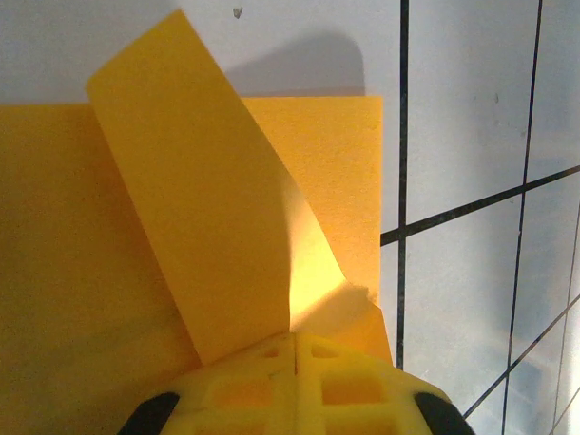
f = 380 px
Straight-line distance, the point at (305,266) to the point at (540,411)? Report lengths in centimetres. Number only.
27
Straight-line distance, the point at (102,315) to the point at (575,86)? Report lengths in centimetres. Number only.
25
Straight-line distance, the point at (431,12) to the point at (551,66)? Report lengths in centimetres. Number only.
11
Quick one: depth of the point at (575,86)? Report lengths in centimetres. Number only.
21
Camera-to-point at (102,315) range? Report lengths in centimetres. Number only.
6
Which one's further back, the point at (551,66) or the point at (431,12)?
point at (551,66)
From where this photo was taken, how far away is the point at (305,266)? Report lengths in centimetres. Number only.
9
